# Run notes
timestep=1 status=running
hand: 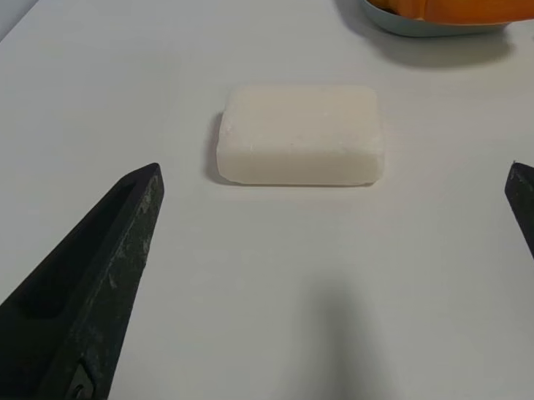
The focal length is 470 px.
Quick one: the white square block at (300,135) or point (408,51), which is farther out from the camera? Point (408,51)
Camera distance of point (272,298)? Around 20.2 centimetres
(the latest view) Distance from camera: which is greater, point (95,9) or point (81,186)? Point (95,9)
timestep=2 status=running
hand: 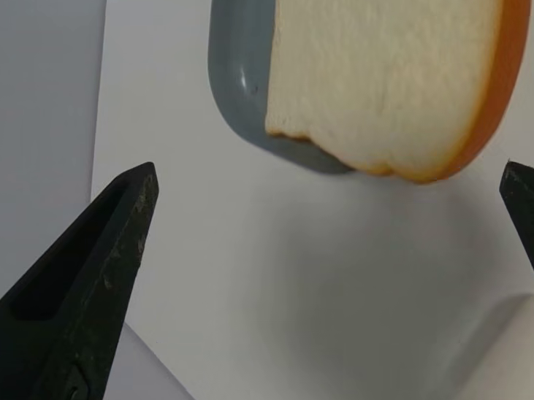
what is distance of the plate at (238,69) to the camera Around 28.7 centimetres
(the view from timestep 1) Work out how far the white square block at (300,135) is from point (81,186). Around 12.1 centimetres
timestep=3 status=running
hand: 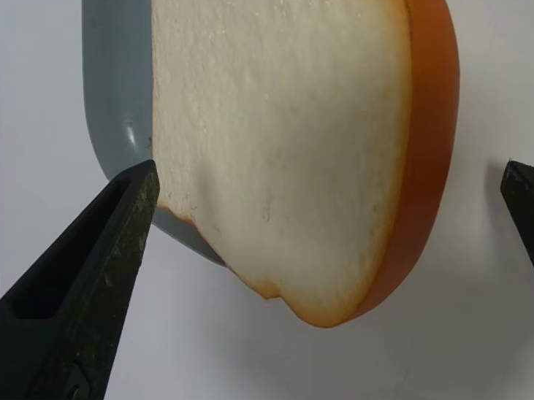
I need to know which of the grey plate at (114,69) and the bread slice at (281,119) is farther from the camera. The grey plate
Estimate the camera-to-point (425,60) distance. Around 9.2 centimetres
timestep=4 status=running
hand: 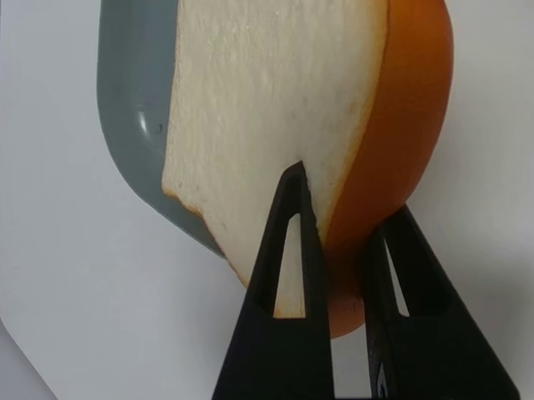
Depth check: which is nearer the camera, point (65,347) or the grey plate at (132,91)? The grey plate at (132,91)
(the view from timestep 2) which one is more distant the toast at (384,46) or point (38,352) The toast at (384,46)
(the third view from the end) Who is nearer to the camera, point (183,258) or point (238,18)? Point (238,18)
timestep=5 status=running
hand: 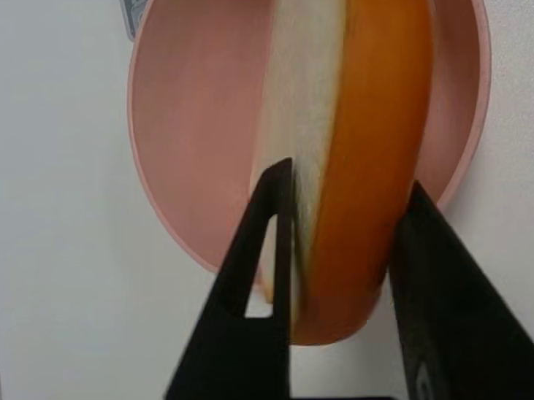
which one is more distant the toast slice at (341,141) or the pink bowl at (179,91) The pink bowl
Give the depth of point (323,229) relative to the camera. Around 9.7 centimetres
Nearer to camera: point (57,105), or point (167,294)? Point (167,294)
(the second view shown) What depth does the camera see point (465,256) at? Around 22.9 centimetres
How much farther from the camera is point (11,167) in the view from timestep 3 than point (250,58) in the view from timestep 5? 15.3 centimetres
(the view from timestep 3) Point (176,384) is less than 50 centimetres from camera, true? Yes
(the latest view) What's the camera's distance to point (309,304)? Around 10.7 centimetres
